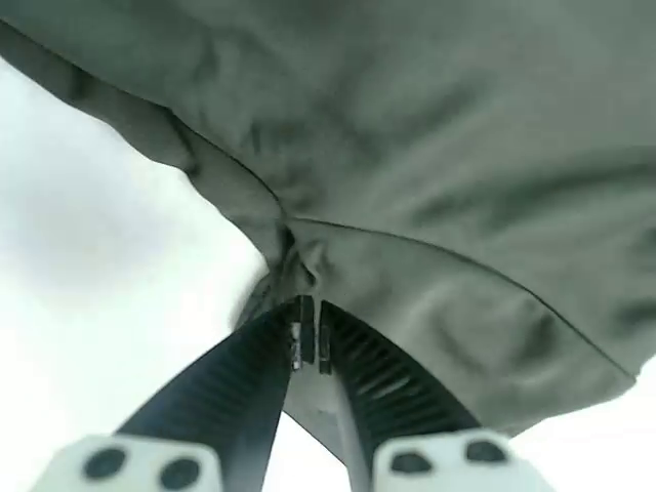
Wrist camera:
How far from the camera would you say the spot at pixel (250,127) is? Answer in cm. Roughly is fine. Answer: 15
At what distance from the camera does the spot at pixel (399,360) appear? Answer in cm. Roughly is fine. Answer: 10
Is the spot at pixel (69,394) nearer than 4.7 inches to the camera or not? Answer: no
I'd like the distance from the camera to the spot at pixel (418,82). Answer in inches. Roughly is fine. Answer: 6
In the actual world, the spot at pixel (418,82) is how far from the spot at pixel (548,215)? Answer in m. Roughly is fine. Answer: 0.06
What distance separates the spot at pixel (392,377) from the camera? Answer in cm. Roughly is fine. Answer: 10
